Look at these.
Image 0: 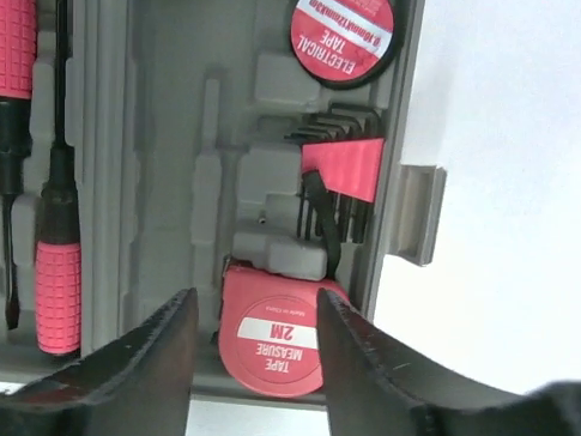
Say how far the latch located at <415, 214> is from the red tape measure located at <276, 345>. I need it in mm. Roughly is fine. 86
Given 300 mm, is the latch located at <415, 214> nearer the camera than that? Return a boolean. True
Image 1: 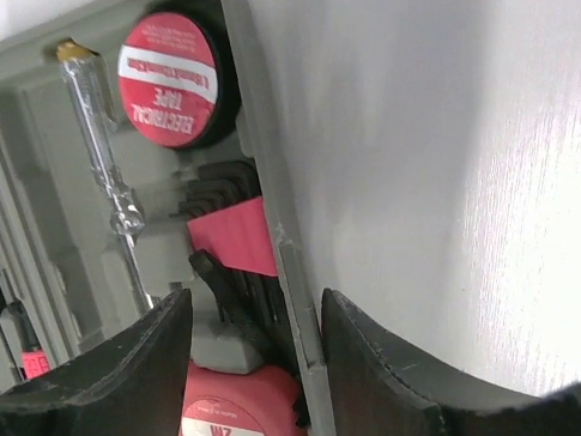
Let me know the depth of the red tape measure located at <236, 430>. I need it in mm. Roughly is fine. 174
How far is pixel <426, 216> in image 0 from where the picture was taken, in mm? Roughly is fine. 196
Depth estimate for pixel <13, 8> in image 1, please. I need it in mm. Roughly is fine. 190
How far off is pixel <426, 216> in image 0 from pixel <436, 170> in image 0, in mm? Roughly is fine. 19
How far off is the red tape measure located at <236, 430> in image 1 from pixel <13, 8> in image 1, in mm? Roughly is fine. 195
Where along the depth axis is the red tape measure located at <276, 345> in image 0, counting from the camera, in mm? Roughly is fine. 214
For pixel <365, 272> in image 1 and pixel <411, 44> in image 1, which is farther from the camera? pixel <365, 272> in image 1
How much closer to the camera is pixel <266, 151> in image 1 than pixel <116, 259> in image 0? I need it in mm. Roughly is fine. 60
